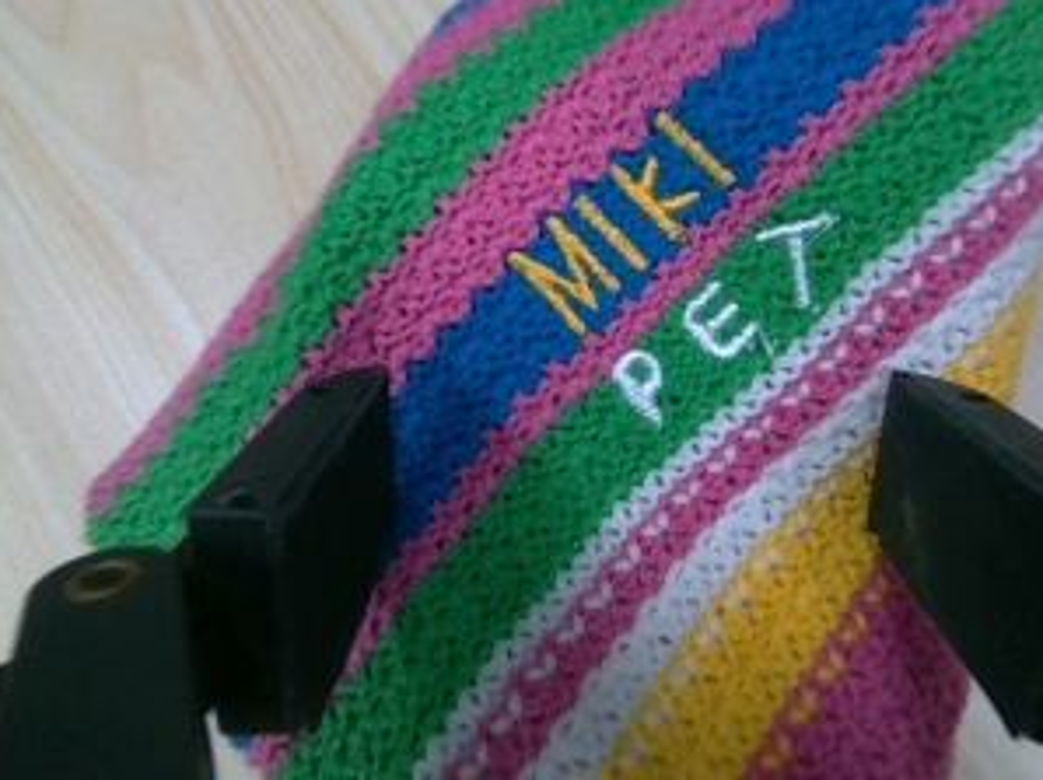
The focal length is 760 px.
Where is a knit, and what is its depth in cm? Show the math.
Location: (687, 211)
Edge pixels: (201, 358), (1016, 358)
Size in the image = 1016 - 201 = 815 px
Physical size ~ 10.1 cm
Depth = focal length * physical size / size in the image = 760 * 10.1 / 815 = 9.4 cm
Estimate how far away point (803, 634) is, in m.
0.086
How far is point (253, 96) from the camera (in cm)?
16.5
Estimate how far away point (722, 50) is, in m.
0.106
